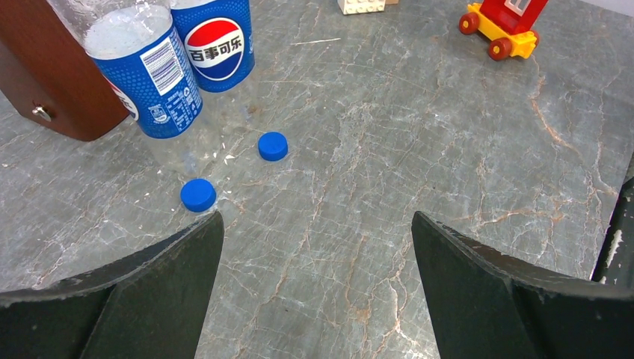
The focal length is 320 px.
The scene depth at point [190, 246] is 11.1 centimeters.
The estimated depth of point [373, 301] from the camera is 25.8 centimeters.
The distance from the camera to point [238, 283] is 26.3 centimeters.
Comparing point [31, 133] with point [355, 250], the object at greater depth is point [31, 133].
Checking point [111, 343] against point [461, 104], the farther from the camera turns out to be point [461, 104].
The 3D distance between point [355, 250] and point [31, 133] comes to 36.4 centimeters.
Taking depth into account, point [461, 104] and point [238, 283] are 31.6 centimeters apart.
